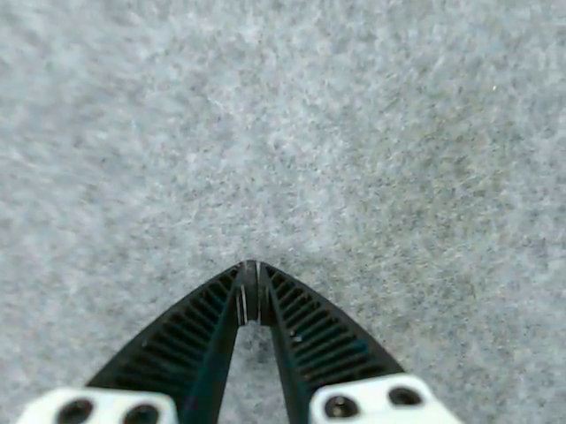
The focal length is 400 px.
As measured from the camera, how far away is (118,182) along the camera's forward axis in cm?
11.9

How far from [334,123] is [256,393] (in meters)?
0.10

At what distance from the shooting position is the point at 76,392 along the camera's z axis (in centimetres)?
7.3

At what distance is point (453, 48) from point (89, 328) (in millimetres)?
143

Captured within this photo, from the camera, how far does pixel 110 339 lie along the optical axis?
5.12 inches

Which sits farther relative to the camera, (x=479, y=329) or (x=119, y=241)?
(x=479, y=329)

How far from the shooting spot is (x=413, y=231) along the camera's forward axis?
136 mm

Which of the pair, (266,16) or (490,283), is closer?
(266,16)

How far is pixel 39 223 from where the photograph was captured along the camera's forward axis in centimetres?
11.9

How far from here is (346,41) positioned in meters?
0.12

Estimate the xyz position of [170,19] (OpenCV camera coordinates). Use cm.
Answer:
(-2.8, -5.2, 11.2)

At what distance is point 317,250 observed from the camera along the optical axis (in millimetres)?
133

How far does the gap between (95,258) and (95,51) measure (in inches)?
2.36

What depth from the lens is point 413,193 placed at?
133 mm

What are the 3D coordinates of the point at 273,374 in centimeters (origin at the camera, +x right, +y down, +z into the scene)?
(0.0, 5.9, 14.1)

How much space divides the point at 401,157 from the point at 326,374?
7.5cm

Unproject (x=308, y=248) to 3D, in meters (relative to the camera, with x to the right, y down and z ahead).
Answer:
(0.012, 0.014, 0.132)

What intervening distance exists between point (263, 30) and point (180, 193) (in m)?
0.05

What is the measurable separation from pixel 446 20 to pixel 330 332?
0.10 meters

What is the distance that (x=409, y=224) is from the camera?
13.5 centimetres
